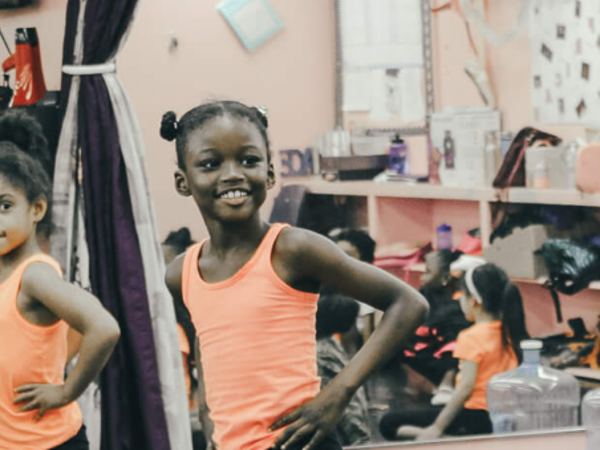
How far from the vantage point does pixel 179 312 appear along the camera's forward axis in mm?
4770

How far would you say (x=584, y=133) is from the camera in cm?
565

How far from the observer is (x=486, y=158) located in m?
5.73

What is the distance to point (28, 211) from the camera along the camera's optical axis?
3.42 metres

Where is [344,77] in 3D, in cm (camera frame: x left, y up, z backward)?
(-14, 47, -543)

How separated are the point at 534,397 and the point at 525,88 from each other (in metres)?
1.08

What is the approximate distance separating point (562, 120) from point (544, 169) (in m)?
0.18

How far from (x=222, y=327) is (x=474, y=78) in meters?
2.96

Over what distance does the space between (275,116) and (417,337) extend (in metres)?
0.82

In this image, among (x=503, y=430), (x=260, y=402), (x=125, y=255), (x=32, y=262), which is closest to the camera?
(x=260, y=402)

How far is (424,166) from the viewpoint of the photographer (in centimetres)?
569

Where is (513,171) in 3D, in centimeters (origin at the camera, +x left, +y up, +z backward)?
(-70, 18, -570)

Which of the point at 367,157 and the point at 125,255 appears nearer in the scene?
the point at 125,255

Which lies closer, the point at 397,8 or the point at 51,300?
the point at 51,300

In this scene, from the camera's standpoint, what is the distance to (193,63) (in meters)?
5.15

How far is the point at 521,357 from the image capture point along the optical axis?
533cm

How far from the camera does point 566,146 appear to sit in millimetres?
5655

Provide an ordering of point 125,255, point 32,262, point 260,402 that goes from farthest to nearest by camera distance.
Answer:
1. point 125,255
2. point 32,262
3. point 260,402

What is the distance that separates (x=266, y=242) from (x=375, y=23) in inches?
104

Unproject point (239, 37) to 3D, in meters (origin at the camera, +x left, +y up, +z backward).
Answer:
(0.19, 0.57, -5.27)

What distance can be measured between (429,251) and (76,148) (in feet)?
5.64

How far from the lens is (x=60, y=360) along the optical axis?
3451mm

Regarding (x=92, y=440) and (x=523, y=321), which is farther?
(x=523, y=321)
